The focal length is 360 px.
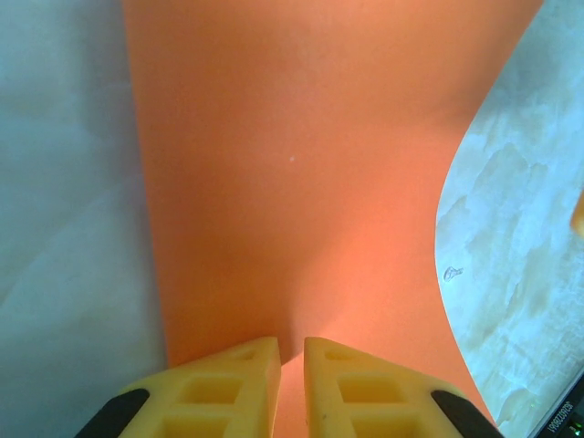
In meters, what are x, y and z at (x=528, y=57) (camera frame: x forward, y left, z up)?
(0.131, -0.089, 0.060)

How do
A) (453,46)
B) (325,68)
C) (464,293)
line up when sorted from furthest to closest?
(464,293) > (453,46) > (325,68)

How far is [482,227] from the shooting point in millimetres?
145

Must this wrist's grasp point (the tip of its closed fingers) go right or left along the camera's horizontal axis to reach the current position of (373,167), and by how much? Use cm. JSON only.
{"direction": "right", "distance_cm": 2.3}

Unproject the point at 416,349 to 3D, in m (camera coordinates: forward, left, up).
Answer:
(0.139, -0.051, -0.049)

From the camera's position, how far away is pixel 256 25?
0.07 metres

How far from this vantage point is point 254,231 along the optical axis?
81 mm

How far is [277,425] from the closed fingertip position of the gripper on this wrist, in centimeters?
2.4

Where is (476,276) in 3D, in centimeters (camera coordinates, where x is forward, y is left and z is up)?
(15.4, -8.2, -2.3)

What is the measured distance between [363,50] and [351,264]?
0.185ft

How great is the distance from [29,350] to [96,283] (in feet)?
0.05

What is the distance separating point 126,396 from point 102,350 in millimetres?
11

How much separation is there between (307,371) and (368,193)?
0.05 m

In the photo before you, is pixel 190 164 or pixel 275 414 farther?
pixel 275 414

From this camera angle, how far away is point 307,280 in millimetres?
96

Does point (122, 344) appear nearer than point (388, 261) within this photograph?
Yes

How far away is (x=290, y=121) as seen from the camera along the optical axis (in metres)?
0.08

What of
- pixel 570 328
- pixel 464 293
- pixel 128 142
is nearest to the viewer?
pixel 128 142

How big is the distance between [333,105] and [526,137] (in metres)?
0.11

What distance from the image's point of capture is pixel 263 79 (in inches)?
2.84

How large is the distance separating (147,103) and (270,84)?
26 mm

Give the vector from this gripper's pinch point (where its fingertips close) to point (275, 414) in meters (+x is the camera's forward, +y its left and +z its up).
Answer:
(-0.005, 0.004, -0.013)

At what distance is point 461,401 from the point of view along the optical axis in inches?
2.36

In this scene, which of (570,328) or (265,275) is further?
(570,328)

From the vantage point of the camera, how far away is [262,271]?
0.09 meters

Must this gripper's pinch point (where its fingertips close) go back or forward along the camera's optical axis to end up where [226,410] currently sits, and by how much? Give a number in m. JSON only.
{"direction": "back", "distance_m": 0.036}

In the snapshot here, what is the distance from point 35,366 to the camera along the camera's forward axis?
61 mm
